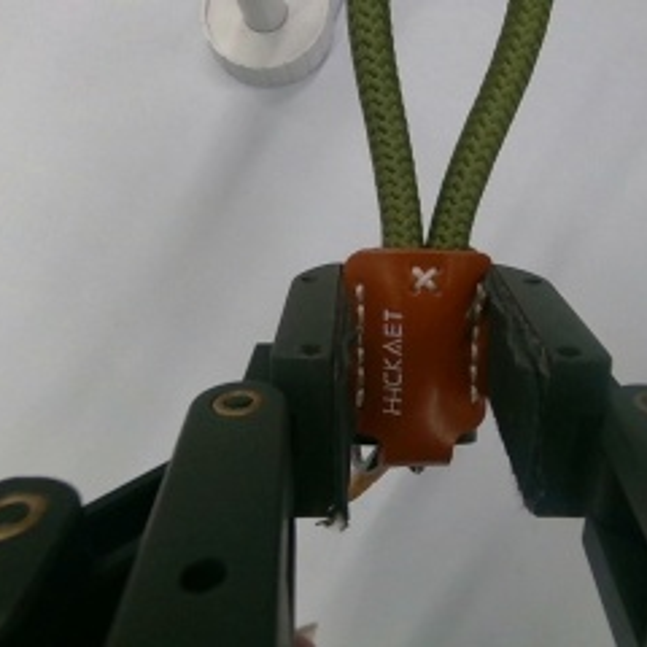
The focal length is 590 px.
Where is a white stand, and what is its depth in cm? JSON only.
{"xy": [270, 36], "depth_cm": 26.3}
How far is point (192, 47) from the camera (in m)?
0.277
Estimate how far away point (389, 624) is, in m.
0.250
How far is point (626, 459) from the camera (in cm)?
7.0
